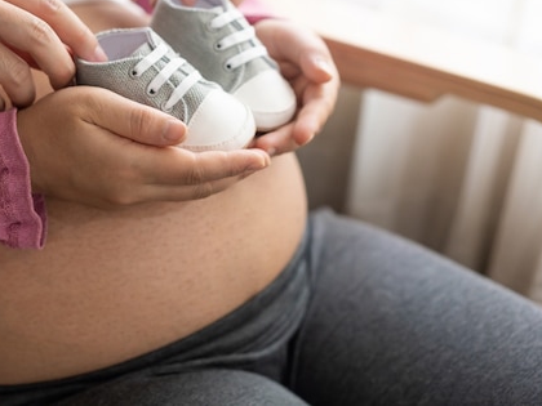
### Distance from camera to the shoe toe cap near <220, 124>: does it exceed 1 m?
no

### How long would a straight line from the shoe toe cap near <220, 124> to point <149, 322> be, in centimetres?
Looks like 14.7 cm.

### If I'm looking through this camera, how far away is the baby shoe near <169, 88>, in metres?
0.817 m.

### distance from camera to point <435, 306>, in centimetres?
Around 94.3 cm.

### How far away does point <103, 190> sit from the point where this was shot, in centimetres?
It's about 80.4 cm away.

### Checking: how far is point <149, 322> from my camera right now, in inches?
It's 34.5 in away.

